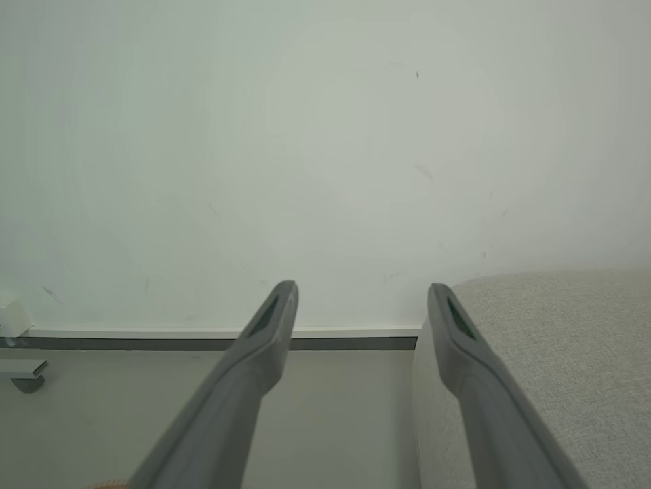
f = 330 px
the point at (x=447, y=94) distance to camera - 22.0 in.
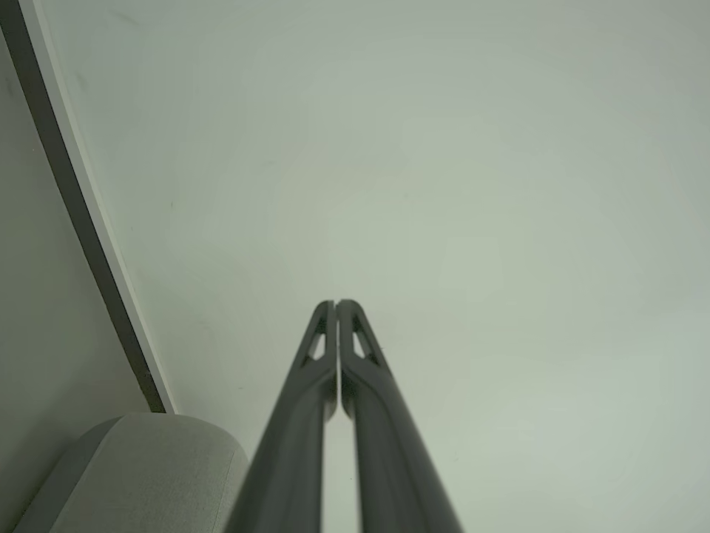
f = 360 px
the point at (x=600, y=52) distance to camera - 21.5 in.
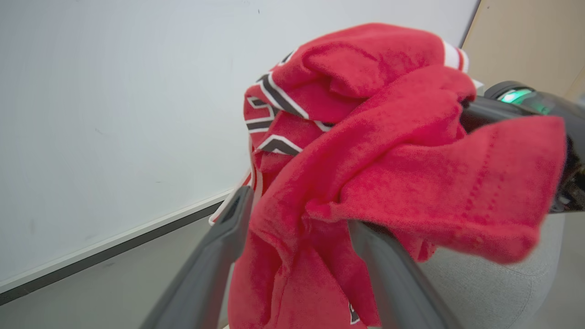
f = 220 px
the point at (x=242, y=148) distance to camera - 28.9 in.
